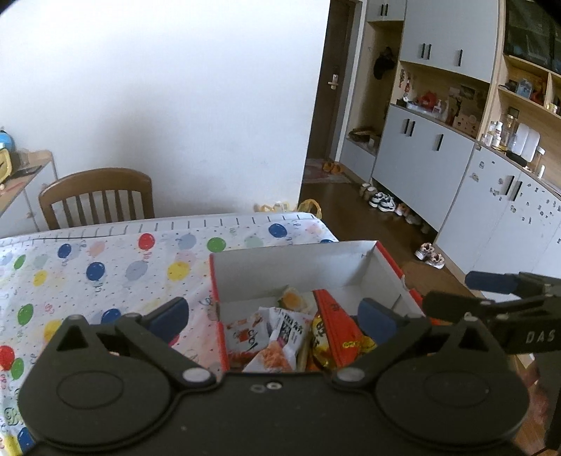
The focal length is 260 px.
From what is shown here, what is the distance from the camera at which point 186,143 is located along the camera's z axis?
108.3cm

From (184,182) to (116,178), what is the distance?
0.478m

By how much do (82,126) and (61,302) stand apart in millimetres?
910

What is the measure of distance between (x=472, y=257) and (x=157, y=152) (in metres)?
2.073

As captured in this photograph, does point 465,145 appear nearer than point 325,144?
Yes

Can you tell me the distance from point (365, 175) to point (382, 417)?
2.851 meters

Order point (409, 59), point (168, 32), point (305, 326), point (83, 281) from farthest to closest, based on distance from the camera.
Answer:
point (409, 59) > point (168, 32) > point (83, 281) > point (305, 326)

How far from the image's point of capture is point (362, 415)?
45 millimetres

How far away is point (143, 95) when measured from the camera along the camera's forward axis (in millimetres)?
879

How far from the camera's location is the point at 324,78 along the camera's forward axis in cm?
249.2

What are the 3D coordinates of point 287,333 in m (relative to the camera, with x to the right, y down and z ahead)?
(0.014, 0.105, 0.276)

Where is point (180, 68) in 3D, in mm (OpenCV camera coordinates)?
(-393, -707, 864)

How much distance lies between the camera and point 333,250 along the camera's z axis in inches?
16.41

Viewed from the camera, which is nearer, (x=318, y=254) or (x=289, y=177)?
(x=318, y=254)

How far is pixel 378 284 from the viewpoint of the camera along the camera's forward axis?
0.425m

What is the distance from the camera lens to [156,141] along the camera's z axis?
1.026 metres

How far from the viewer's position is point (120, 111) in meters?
0.880

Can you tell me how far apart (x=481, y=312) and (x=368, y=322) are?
0.074 m

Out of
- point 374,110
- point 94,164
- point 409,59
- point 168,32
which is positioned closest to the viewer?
point 168,32

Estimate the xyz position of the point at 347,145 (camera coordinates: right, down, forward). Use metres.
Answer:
(0.843, -1.088, 2.827)

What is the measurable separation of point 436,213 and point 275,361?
6.724 feet

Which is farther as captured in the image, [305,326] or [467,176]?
[467,176]

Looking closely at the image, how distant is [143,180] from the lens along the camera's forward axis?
74.0cm
